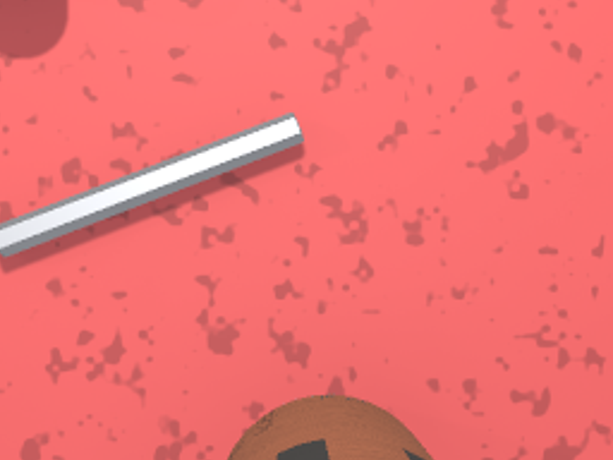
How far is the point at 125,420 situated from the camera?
0.242 meters

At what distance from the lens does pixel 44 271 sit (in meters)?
0.244

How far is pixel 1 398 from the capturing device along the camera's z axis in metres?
0.242

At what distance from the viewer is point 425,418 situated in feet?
0.800

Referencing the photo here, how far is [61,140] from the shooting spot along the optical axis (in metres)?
0.245

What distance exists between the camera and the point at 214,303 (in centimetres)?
24.4

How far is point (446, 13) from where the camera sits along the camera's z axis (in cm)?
24.9
